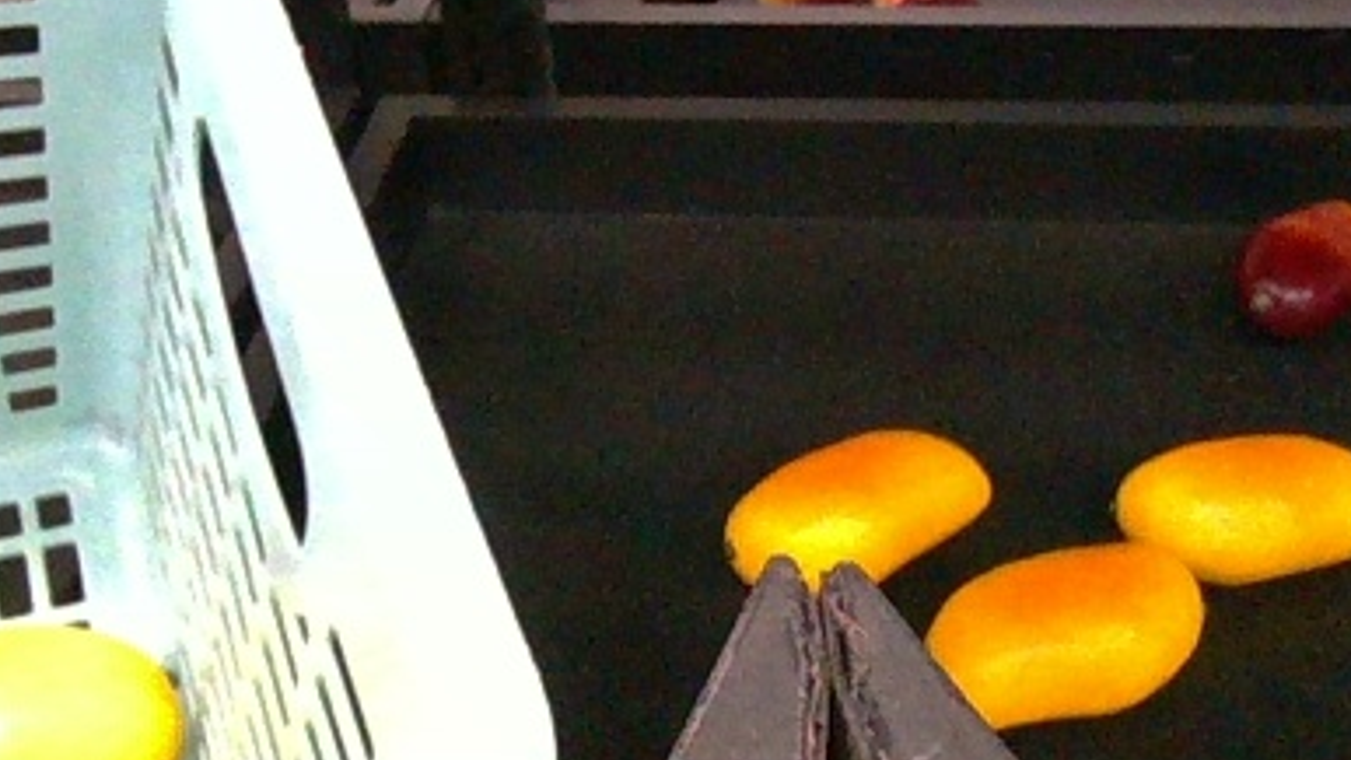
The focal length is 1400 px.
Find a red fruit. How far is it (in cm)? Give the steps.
Location: (1317, 264)
Opposite edges: (1277, 218), (1343, 317)
Size in pixels = sqrt((1343 - 1277)**2 + (317 - 218)**2) = 119 px
Real size ~ 6.4 cm
Distance = focal length * real size / size in pixels = 1400 * 6.4 / 119 = 75.3 cm
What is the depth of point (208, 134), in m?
0.318
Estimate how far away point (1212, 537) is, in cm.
59.6
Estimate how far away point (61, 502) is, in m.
0.423
